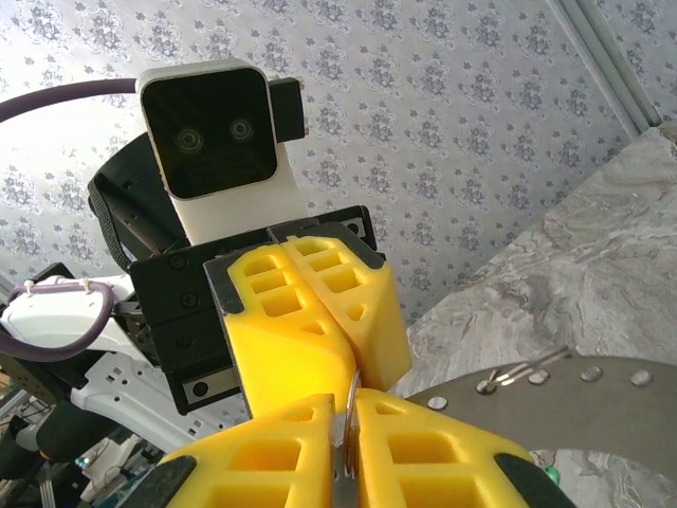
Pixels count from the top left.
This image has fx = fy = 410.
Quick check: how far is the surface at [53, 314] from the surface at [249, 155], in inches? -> It's about 12.1in.
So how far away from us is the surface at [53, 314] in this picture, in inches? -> Roughly 14.1in from the viewpoint.
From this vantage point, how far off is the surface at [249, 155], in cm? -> I'd say 15.6cm.
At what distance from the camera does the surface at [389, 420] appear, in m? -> I'd estimate 0.075m.
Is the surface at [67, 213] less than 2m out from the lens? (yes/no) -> yes
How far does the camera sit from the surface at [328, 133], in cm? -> About 69.4cm.
